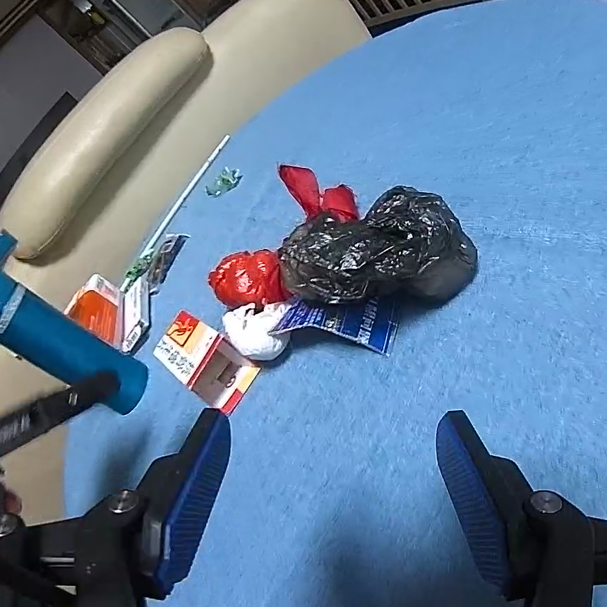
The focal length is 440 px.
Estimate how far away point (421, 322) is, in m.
0.266
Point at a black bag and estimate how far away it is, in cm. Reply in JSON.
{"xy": [379, 249], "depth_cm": 23.5}
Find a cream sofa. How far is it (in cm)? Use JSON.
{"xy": [125, 115], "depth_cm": 64.0}
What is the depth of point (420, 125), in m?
0.393
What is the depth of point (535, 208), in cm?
25.8
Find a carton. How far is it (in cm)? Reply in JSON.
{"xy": [206, 362], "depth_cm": 30.5}
